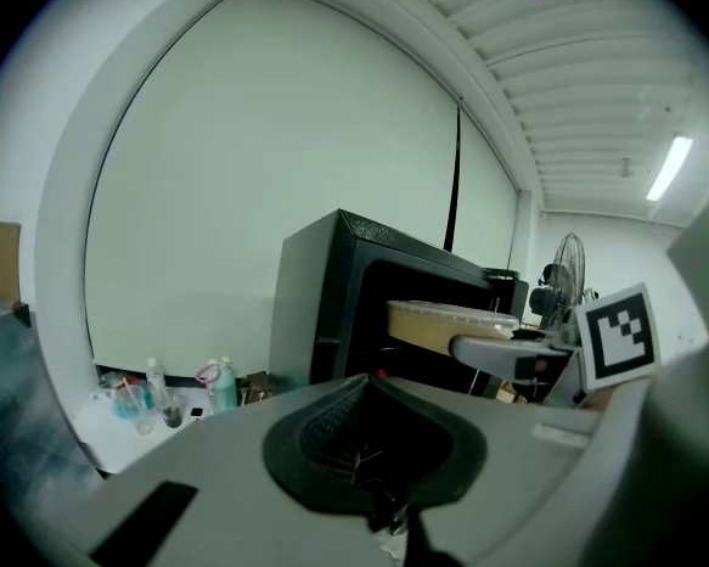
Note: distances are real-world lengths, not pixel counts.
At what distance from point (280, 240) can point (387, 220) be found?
0.504 metres

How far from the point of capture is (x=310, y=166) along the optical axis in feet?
2.093

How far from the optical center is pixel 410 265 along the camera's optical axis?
0.605 feet

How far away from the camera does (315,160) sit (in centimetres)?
64.1

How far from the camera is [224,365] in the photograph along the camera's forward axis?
0.492 m

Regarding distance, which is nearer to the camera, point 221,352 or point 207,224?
point 207,224

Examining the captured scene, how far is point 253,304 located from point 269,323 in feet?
0.301

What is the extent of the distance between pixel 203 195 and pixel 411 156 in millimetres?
990

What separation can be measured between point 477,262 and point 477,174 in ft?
2.500

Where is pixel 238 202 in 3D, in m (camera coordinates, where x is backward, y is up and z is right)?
(-0.542, 0.275, -0.394)

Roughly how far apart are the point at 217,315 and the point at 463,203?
62.16 inches

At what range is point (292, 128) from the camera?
0.571 m

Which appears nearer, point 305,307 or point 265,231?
point 305,307

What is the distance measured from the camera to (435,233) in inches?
41.53

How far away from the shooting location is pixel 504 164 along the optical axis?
1554mm

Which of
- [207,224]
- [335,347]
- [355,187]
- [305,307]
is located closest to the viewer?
[335,347]

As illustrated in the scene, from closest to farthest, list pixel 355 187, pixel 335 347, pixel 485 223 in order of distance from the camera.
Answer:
pixel 335 347 < pixel 355 187 < pixel 485 223

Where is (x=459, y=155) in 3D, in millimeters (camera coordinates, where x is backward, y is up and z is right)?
(-1079, 955, 762)

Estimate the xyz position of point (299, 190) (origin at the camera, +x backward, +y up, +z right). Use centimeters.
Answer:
(-63.7, 35.0, -20.7)

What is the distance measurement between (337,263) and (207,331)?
67.3 cm

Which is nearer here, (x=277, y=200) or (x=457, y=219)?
(x=277, y=200)

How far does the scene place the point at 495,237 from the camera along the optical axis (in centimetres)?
157.5

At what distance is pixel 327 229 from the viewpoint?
6.00 inches
